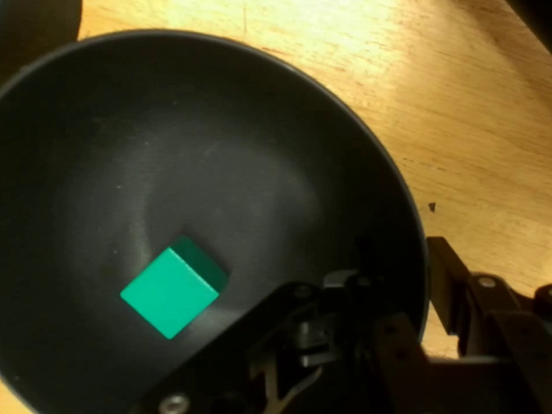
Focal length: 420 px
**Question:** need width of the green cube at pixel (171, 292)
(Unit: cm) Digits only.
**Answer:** 3.8

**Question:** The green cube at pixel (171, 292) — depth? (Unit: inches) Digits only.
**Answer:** 7.3

